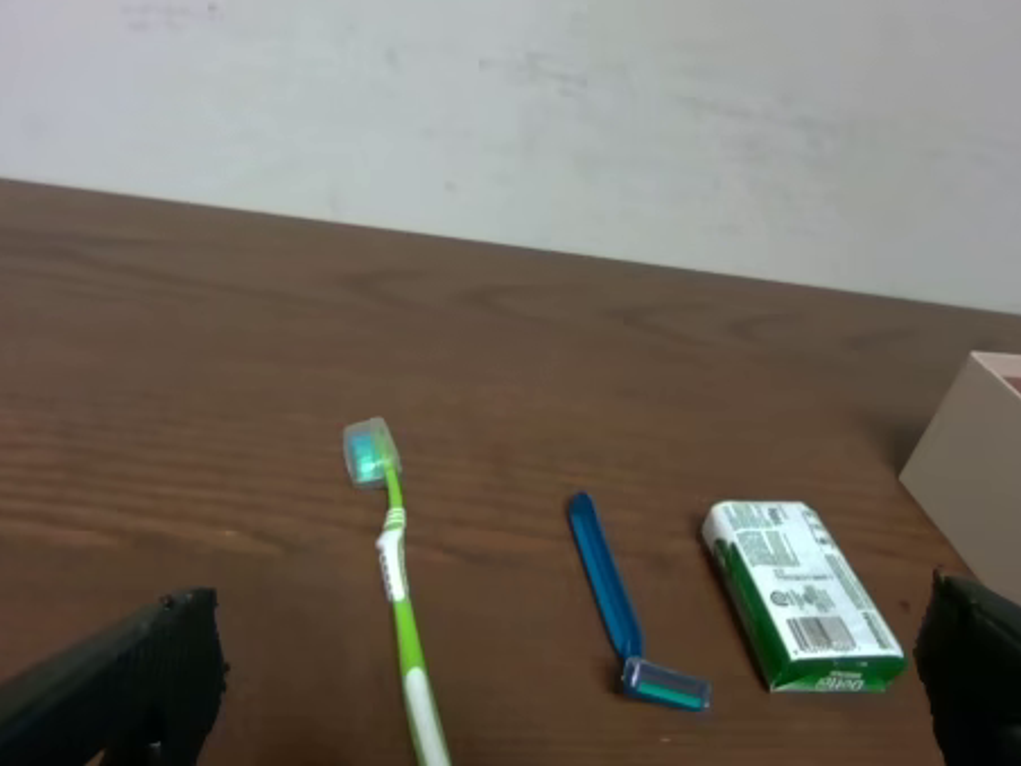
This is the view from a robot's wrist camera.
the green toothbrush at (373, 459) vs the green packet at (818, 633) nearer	green packet
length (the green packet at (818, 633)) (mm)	87
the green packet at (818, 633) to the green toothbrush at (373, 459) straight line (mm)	207
